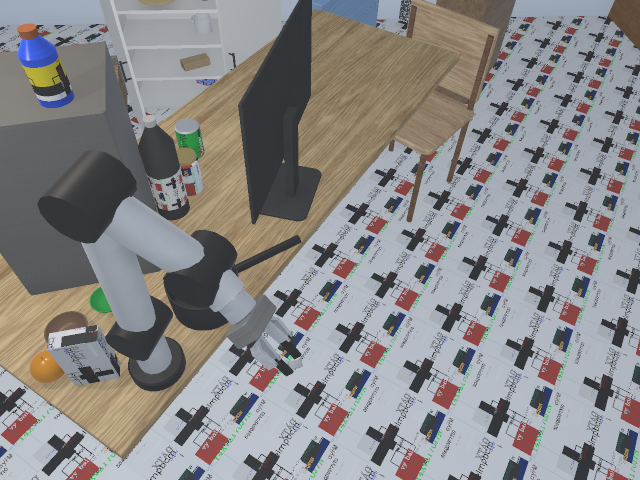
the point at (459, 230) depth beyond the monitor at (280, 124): 1.24 metres.
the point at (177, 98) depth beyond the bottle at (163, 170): 1.85 metres.
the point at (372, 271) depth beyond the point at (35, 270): 1.14 metres.
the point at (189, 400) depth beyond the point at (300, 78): 0.54 metres.
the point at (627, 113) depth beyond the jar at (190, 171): 1.76 metres.
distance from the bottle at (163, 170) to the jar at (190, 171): 0.13 metres.
